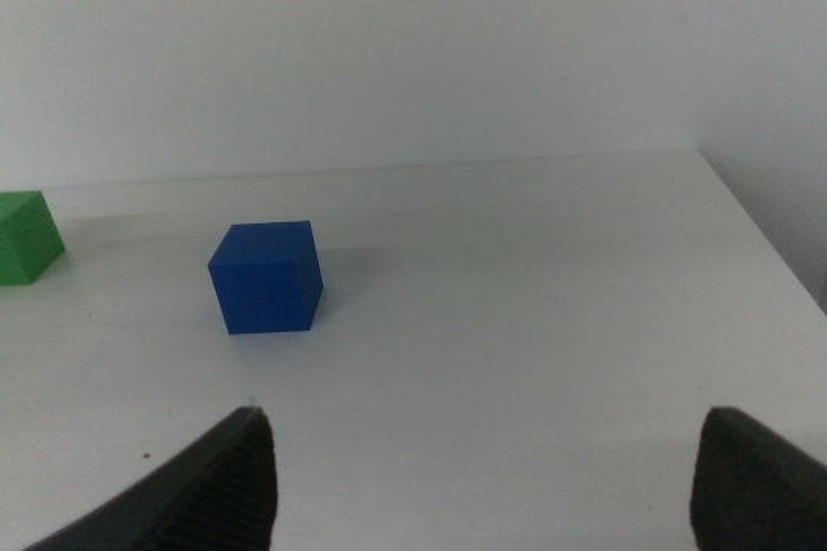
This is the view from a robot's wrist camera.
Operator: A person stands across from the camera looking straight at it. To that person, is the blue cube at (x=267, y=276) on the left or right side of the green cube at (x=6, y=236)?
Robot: left
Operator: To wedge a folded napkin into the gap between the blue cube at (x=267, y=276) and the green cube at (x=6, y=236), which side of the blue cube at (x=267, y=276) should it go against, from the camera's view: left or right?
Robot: left
